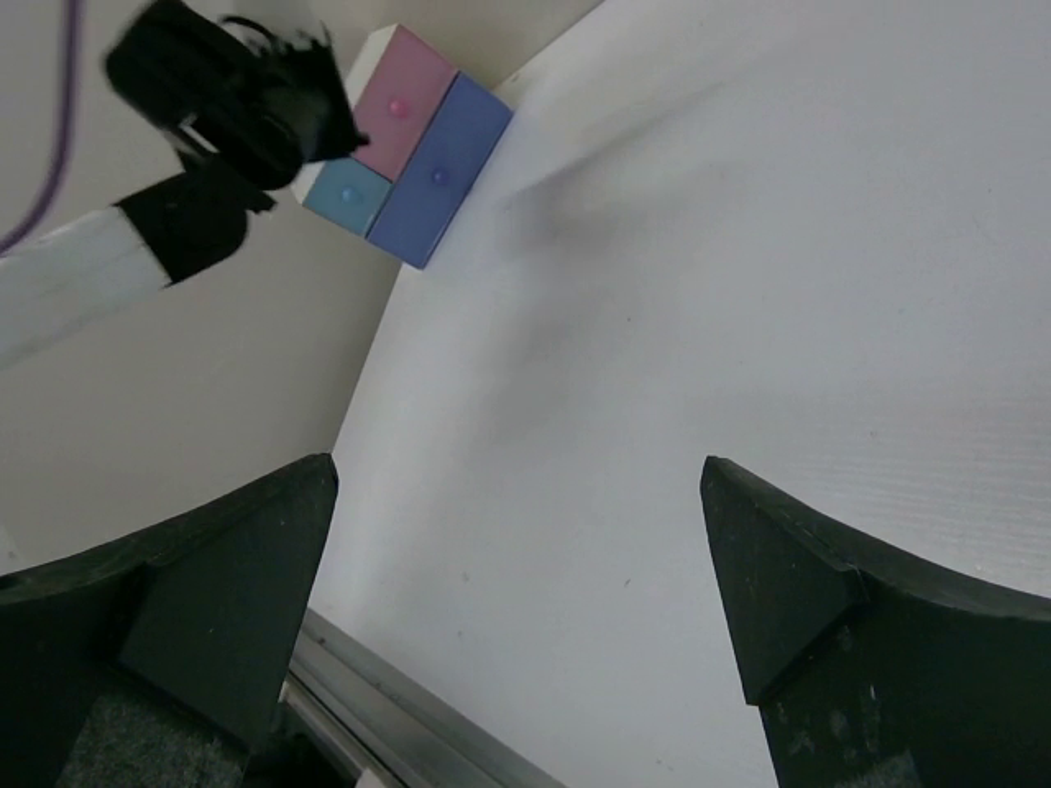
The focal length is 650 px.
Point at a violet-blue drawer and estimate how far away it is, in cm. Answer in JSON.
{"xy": [468, 123], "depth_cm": 76.6}
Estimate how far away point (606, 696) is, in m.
0.335
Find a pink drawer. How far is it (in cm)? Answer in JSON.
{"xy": [399, 81], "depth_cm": 72.2}
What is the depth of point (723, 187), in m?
0.418
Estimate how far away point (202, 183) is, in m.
0.407
